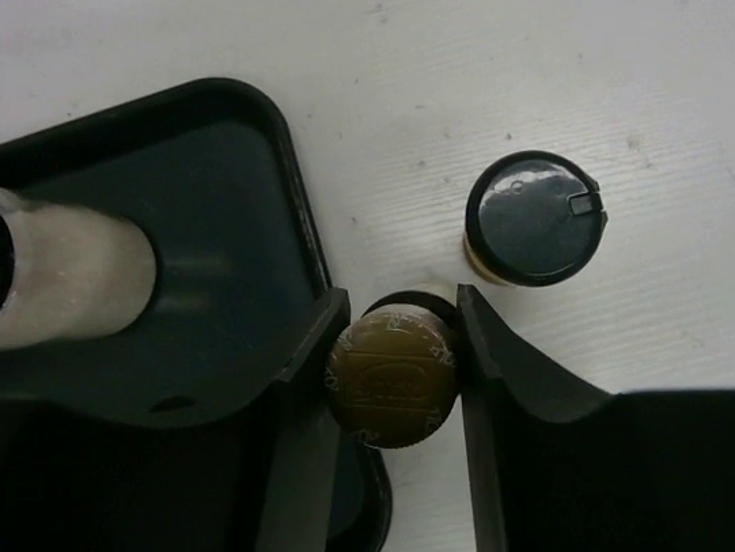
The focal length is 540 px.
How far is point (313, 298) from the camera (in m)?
0.262
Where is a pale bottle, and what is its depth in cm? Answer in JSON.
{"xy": [65, 273], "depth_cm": 20.5}
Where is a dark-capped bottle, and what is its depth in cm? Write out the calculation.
Pixel: (534, 216)
Opposite edges: (469, 197), (600, 241)
Apparent size = sqrt((600 - 469)^2 + (241 - 197)^2) = 138 px
Actual size: about 4.0 cm
Depth = focal length * actual size / apparent size = 540 * 4.0 / 138 = 15.7 cm
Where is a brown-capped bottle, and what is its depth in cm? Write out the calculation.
Pixel: (390, 378)
Opposite edges: (325, 369), (459, 369)
Apparent size = 459 - 325 = 134 px
Actual size: about 2.8 cm
Depth = focal length * actual size / apparent size = 540 * 2.8 / 134 = 11.3 cm
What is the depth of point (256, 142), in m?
0.272
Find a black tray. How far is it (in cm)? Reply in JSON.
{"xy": [290, 192], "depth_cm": 24.6}
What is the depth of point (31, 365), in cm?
26.6
